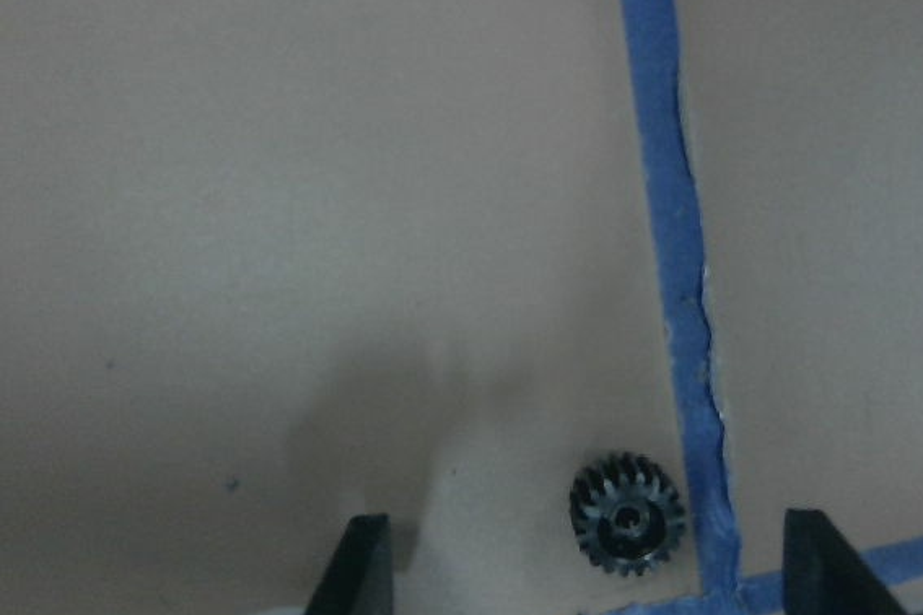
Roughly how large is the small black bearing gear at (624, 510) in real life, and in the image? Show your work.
Physical size ≈ 2.4 cm
Edges: (601, 456), (650, 569)
Size in the image = √((650 − 601)² + (569 − 456)²) = 123 px
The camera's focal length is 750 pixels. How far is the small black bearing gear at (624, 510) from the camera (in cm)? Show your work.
Distance = focal length × physical size ÷ size in the image = 750 × 2.4 ÷ 123 = 14.6 cm
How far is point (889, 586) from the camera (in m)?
0.166
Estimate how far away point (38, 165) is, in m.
0.134
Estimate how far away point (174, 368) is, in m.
0.143
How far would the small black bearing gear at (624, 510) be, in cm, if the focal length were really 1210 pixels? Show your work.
Distance = focal length × physical size ÷ size in the image = 1210 × 2.4 ÷ 123 = 23.6 cm
